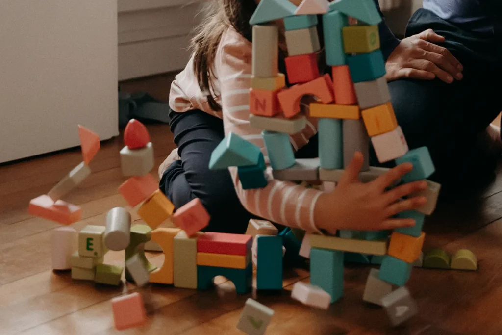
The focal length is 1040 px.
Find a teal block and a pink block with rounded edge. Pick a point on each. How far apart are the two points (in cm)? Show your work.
Teal block: at (328, 271), depth ≈ 110.2 cm
Pink block with rounded edge: at (55, 210), depth ≈ 120.5 cm
Difference in the image plane ≈ 31.4 cm
Depth difference = 120.5 - 110.2 = 10.3 cm
Straight-line distance = √(difference in the image plane² + depth difference²) = √(31.4² + 10.3²) = 33.0 cm
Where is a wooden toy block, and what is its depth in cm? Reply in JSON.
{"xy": [349, 245], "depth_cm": 109.9}
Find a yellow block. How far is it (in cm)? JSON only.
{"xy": [223, 260], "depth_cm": 118.0}
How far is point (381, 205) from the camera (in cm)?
105.9
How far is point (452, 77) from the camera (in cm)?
142.9
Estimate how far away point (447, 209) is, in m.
1.445
